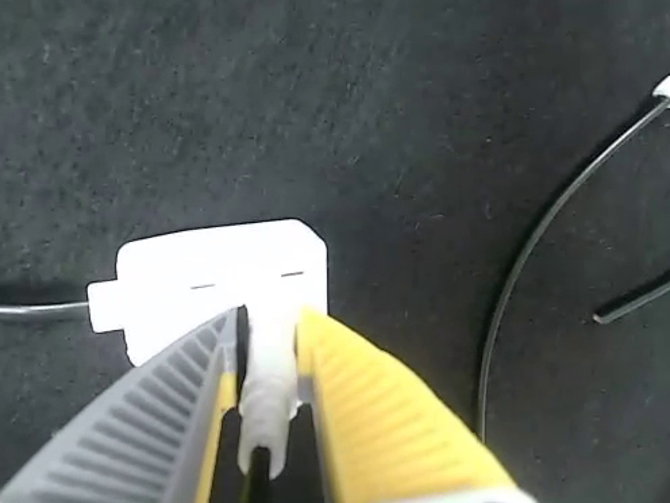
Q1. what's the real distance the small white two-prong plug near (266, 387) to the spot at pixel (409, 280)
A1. They're about 8.5 centimetres apart.

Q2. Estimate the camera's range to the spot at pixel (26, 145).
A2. Somewhere near 14.5 centimetres.

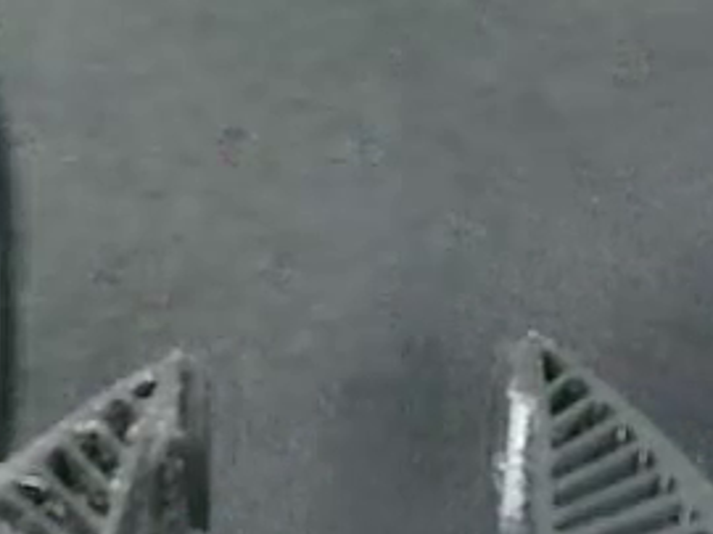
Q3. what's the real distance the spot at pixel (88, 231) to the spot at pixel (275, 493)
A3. They're about 4.6 centimetres apart.

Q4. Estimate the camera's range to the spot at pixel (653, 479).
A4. Somewhere near 11.1 centimetres.

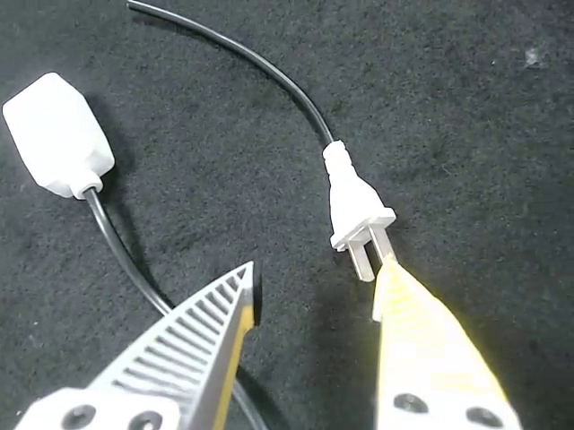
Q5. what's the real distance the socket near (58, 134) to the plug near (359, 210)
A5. They're about 12.3 centimetres apart.

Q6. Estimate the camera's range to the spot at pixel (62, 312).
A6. Somewhere near 16.8 centimetres.

